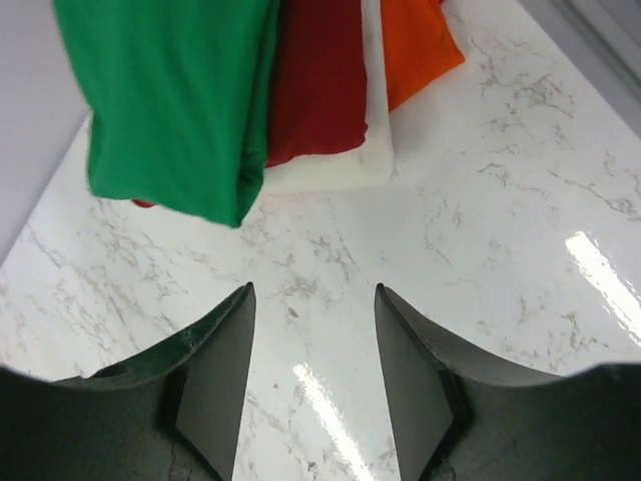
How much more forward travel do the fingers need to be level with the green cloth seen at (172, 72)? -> Roughly 11.6 centimeters
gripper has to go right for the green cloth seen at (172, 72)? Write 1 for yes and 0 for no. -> 0
